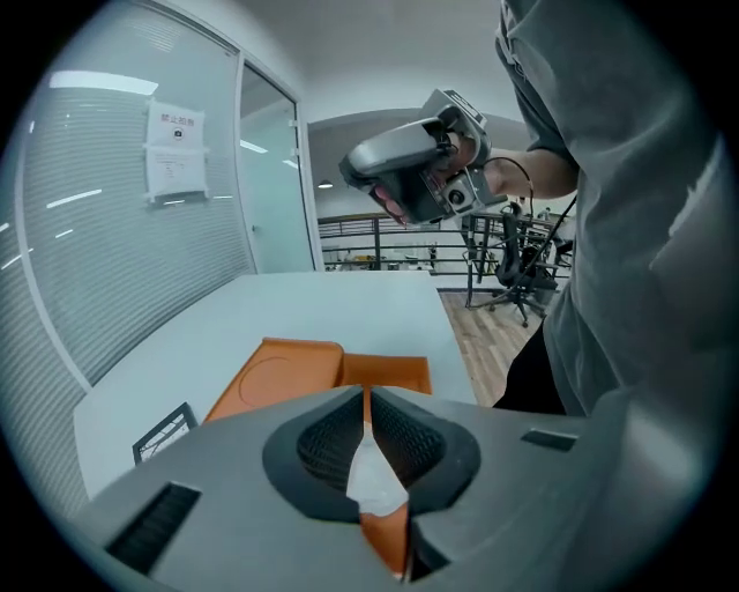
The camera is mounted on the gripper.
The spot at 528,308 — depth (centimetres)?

166.5 centimetres

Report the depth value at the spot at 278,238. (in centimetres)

152.9 centimetres

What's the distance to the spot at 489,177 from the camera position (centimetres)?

15.6 centimetres

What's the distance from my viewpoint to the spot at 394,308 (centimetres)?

46.8 centimetres

